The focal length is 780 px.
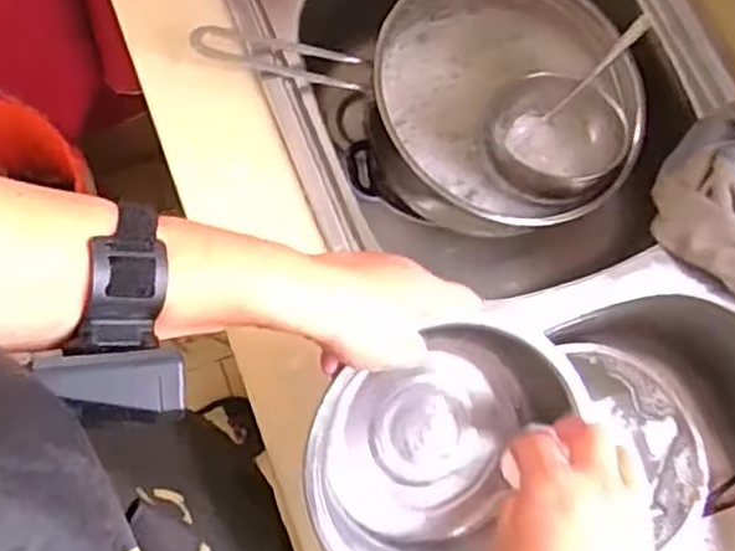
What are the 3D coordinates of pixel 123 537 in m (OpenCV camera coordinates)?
(-0.081, 0.087, 0.258)

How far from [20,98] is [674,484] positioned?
918 mm

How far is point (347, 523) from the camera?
1.687 feet

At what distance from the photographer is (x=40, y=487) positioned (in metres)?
0.23

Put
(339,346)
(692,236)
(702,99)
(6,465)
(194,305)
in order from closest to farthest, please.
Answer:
(6,465) → (194,305) → (339,346) → (692,236) → (702,99)

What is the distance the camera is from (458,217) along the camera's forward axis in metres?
0.76

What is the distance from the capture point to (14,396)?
0.824ft

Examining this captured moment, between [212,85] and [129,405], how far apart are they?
37.3 cm

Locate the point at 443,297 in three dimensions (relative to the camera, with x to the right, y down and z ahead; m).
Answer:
(0.045, 0.013, 0.469)

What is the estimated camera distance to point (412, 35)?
0.77 m

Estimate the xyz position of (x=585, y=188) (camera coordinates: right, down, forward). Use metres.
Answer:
(0.190, -0.077, 0.697)

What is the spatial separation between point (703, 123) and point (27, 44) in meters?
0.82

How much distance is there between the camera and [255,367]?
57.4cm

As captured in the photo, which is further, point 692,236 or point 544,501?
point 692,236

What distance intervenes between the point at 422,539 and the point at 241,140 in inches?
13.59

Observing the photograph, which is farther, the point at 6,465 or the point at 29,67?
the point at 29,67

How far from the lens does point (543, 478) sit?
39.6cm

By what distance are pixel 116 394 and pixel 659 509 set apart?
1.645 ft

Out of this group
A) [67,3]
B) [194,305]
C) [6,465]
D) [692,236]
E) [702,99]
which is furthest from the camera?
[67,3]

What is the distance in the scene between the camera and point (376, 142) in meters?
0.76

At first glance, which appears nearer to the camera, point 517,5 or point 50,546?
point 50,546

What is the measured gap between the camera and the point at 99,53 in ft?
3.33
